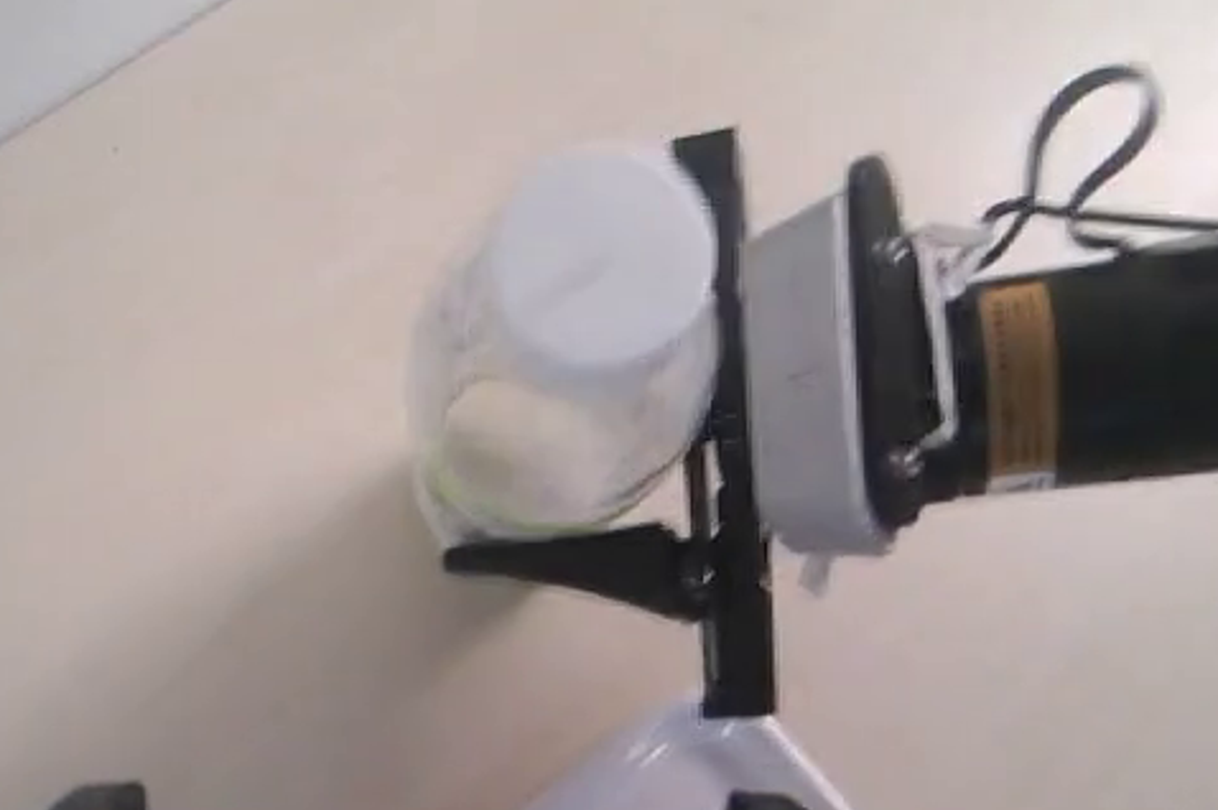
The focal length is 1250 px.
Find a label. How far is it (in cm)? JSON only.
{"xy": [1015, 312], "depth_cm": 30.0}
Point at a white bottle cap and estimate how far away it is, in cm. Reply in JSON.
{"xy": [597, 324], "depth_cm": 19.8}
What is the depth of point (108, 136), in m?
0.465
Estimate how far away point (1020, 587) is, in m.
0.441
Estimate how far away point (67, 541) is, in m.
0.415
